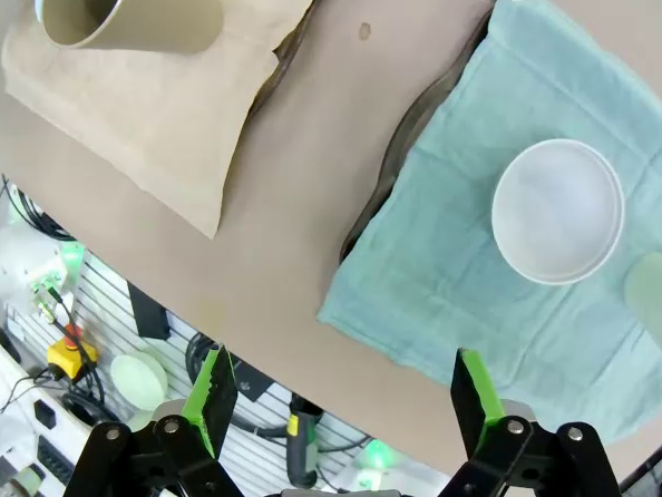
Which sits in front relative to the camera, the point at (x=322, y=386) or the point at (x=271, y=110)? The point at (x=271, y=110)
What's the depth to the point at (x=389, y=147)? Approx. 31.1 centimeters
Estimate the distance that separates the point at (x=575, y=360) and the point at (x=381, y=266). Approx. 22.5 centimeters
need distance the point at (x=322, y=386) to the point at (x=389, y=147) Approx. 26.4 centimeters
What distance separates the point at (x=448, y=237) from the camera? Approx. 34.5 centimeters
Give the depth of the point at (x=286, y=272) relative to the camera. Approx. 39.6 centimeters
What's the z-distance of the point at (x=575, y=360) from the camera? Approx. 34.7 centimeters
At what distance from the camera does the point at (x=381, y=266) appear? Approx. 35.2 centimeters
